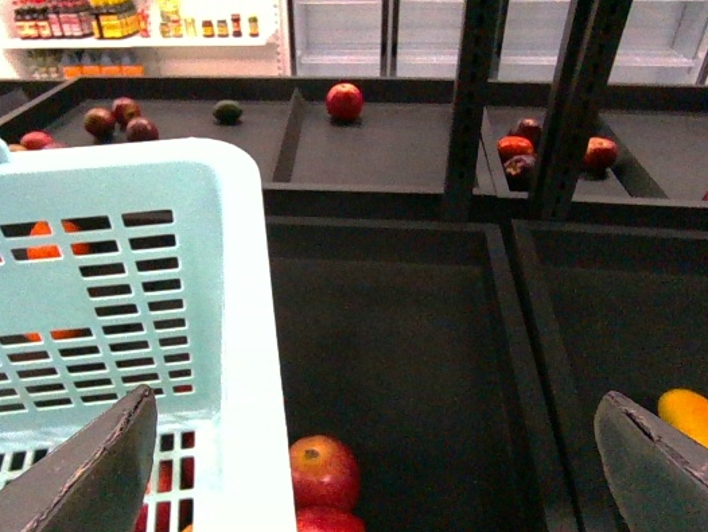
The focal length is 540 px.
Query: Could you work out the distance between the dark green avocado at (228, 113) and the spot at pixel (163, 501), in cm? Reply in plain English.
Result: The direct distance between the dark green avocado at (228, 113) and the spot at pixel (163, 501) works out to 122.2 centimetres.
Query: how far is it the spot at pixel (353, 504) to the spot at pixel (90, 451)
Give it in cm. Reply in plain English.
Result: Going straight from the spot at pixel (353, 504) to the spot at pixel (90, 451) covers 48.8 centimetres.
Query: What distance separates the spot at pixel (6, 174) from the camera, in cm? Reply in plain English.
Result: In camera coordinates, the spot at pixel (6, 174) has a depth of 24.9 centimetres.
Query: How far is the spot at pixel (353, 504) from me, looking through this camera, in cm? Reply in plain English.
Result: The distance between the camera and the spot at pixel (353, 504) comes out to 51.6 centimetres.
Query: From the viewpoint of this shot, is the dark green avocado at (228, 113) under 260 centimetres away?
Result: Yes
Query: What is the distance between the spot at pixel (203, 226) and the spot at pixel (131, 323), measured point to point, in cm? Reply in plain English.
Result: The real-world distance between the spot at pixel (203, 226) and the spot at pixel (131, 323) is approximately 9.0 centimetres.
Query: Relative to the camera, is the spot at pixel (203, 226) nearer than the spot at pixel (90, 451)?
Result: No
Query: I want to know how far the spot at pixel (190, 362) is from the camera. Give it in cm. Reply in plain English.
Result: Seen from the camera, the spot at pixel (190, 362) lies at a depth of 33.4 centimetres.
